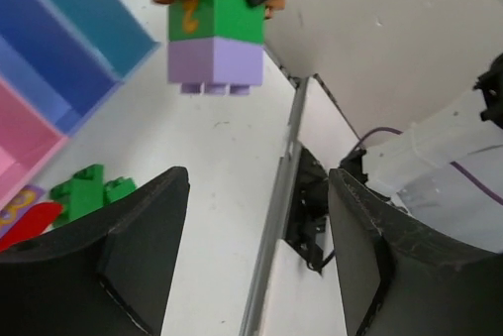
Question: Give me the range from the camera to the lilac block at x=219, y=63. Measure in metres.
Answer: It's roughly 0.163 m from the lens.

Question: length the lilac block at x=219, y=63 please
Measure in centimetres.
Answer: Around 4.3 cm long.

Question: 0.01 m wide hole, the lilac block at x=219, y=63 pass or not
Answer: No

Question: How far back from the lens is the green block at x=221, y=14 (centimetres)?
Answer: I'd estimate 16.2 cm.

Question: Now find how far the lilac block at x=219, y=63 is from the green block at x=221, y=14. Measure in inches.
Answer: Estimated: 0.8 in.

